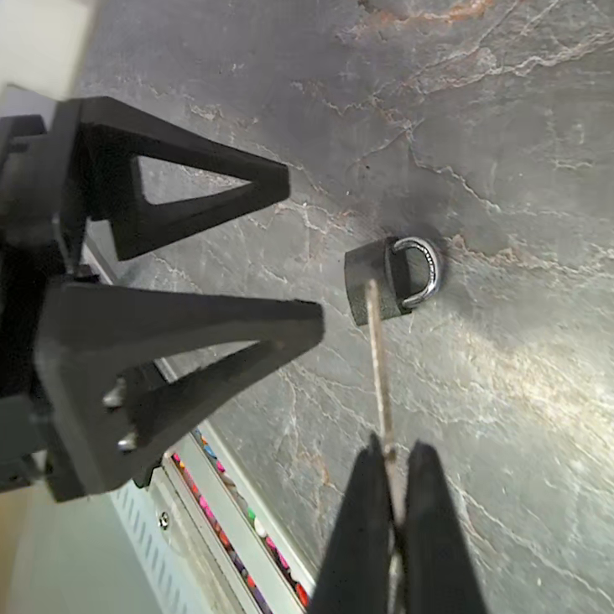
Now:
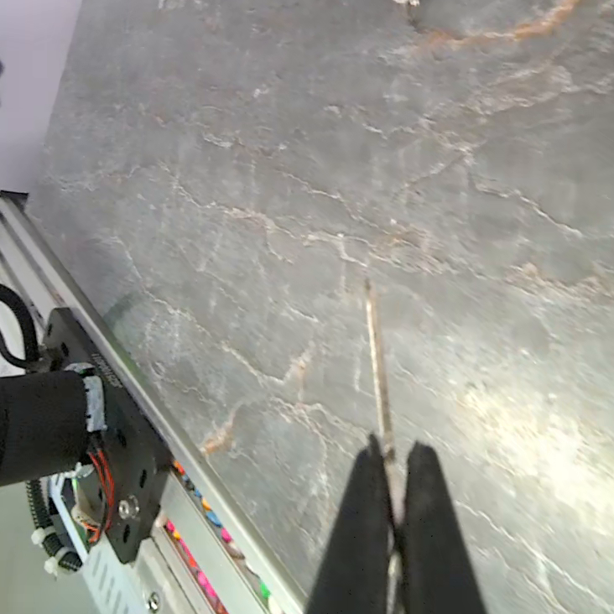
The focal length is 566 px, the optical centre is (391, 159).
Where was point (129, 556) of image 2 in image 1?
[144, 482]
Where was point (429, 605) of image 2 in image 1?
on the gripper
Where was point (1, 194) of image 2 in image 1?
hidden
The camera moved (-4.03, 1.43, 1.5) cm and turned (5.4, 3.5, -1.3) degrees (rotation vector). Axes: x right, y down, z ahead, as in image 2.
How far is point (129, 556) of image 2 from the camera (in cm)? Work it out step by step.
Match in image 1: (144, 482)
Lens distortion: small, but non-square pixels can throw off triangulation
Estimated depth ≈ 34.5 cm
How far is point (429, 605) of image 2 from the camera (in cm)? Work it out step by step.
Match in image 1: it moves with the camera, so can't triangulate
Estimated depth ≈ 6.3 cm
